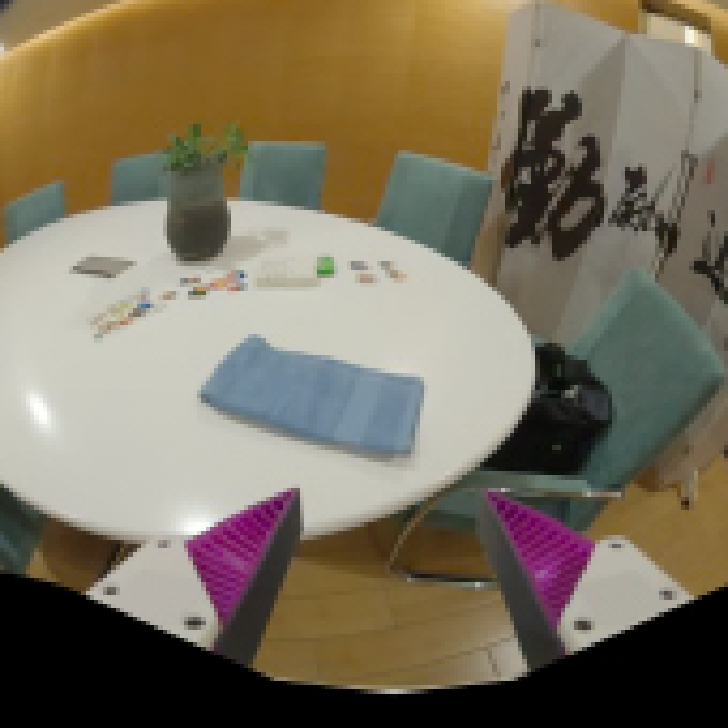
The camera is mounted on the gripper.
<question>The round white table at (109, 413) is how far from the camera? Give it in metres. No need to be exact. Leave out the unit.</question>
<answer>0.54</answer>
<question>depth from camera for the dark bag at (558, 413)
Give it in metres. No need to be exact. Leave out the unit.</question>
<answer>0.76</answer>
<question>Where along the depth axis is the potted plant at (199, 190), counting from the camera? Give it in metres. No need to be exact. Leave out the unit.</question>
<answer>0.86</answer>
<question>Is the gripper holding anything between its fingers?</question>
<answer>No, it's empty</answer>
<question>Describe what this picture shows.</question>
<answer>A gripper with purple ribbed fingers faces a round white table holding a folded blue cloth, a plant in a grey vase and some small items, with teal chairs and a folding screen with black calligraphy around it.</answer>
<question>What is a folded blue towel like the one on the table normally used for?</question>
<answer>Drying or wiping things</answer>
